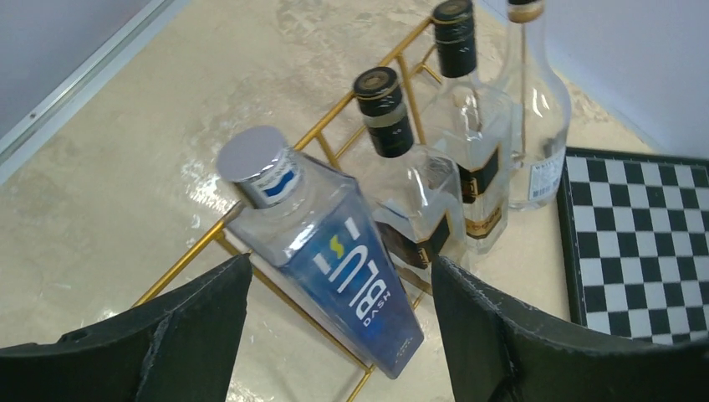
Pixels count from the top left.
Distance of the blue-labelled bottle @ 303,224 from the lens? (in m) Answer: 0.172 meters
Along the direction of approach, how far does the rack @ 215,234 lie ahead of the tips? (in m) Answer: 0.036 meters
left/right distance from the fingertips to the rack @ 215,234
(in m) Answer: 0.070 meters to the left
